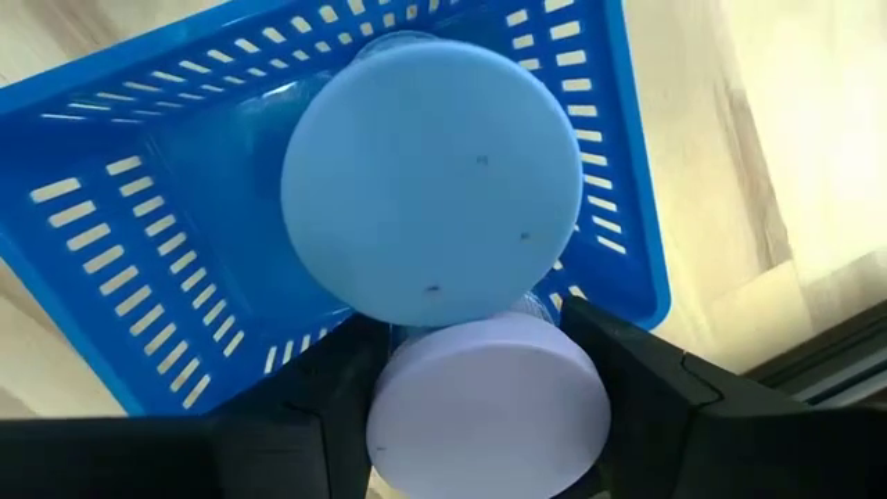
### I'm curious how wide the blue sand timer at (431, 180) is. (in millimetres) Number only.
43

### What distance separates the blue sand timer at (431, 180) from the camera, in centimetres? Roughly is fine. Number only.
6

